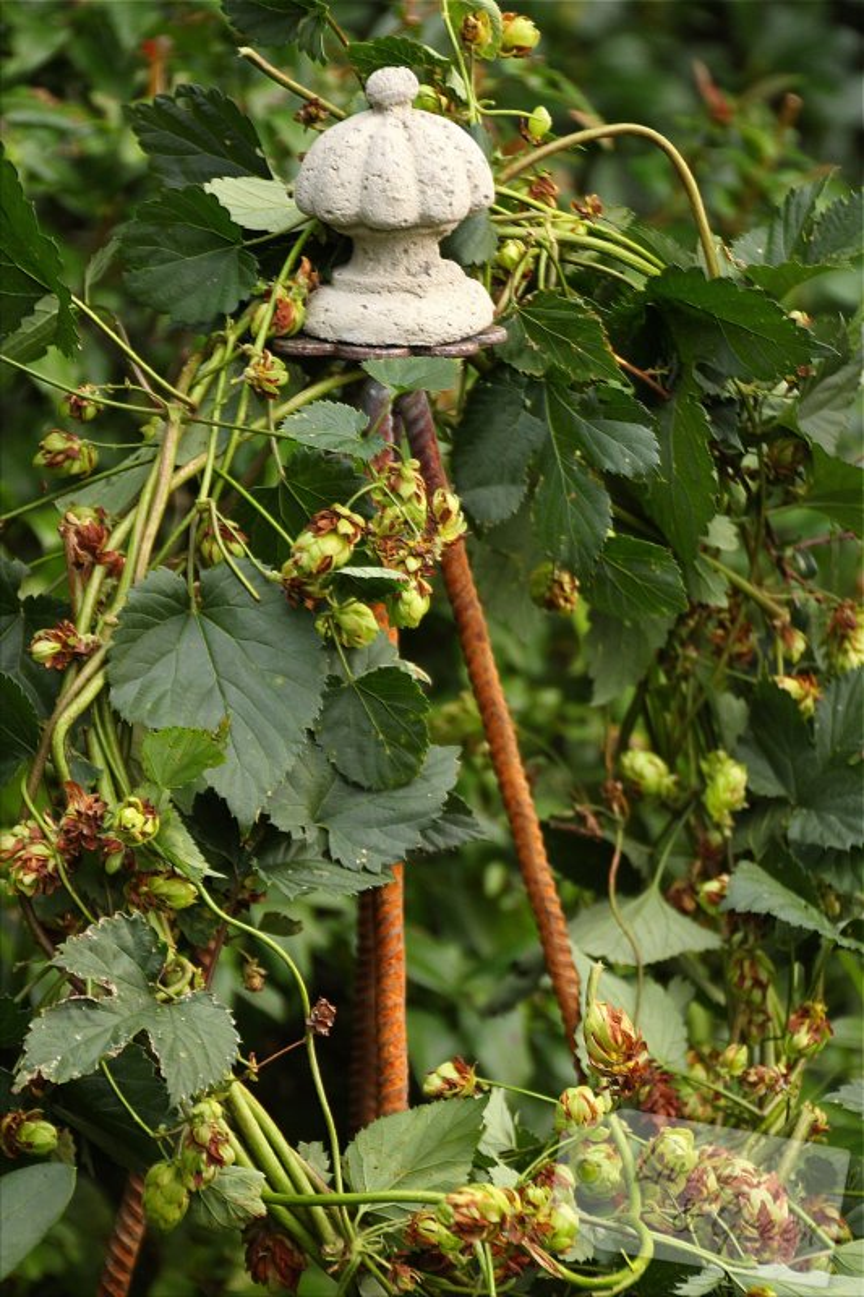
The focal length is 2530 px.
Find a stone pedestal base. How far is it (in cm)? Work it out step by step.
Position in the image: (399, 315)
Opposite edges: (305, 320), (491, 312)
Apparent size = √((491 − 305)² + (320 − 312)²) = 186 px
Physical size ≈ 9.6 cm
Depth = focal length × physical size / apparent size = 2530 × 9.6 / 186 = 130.6 cm
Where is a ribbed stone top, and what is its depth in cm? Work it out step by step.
Position in the image: (393, 166)
Opposite edges: (300, 169), (487, 162)
Apparent size = √((487 − 300)² + (169 − 162)²) = 187 px
Physical size ≈ 9.5 cm
Depth = focal length × physical size / apparent size = 2530 × 9.5 / 187 = 128.5 cm
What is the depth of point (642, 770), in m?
1.540
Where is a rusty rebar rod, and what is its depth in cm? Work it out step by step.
Position in the image: (500, 728)
Opposite edges: (412, 393), (573, 1044)
Apparent size = √((573 − 412)² + (1044 − 393)²) = 671 px
Physical size ≈ 37.8 cm
Depth = focal length × physical size / apparent size = 2530 × 37.8 / 671 = 142.5 cm
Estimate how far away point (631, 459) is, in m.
1.324
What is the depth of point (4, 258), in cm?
125.0
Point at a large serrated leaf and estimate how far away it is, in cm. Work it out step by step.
Position in the image: (222, 673)
Opposite edges: (141, 582), (294, 754)
Apparent size = √((294 − 141)² + (754 − 582)²) = 230 px
Physical size ≈ 11.1 cm
Depth = focal length × physical size / apparent size = 2530 × 11.1 / 230 = 122.1 cm
